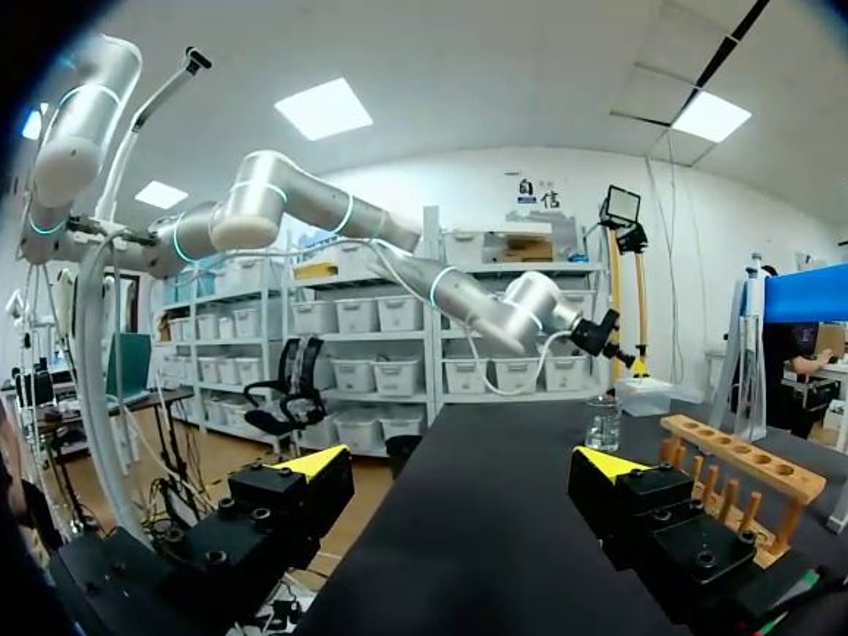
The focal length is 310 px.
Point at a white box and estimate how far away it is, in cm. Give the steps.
Location: (400, 311)
Opposite edges: (379, 314), (423, 312)
Apparent size = sqrt((423 - 379)**2 + (314 - 312)**2) = 44 px
Actual size ~ 30.1 cm
Distance = focal length * actual size / apparent size = 310 * 30.1 / 44 = 212.1 cm
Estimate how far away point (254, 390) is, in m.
2.14
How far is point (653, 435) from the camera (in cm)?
46.7
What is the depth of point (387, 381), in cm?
196.3
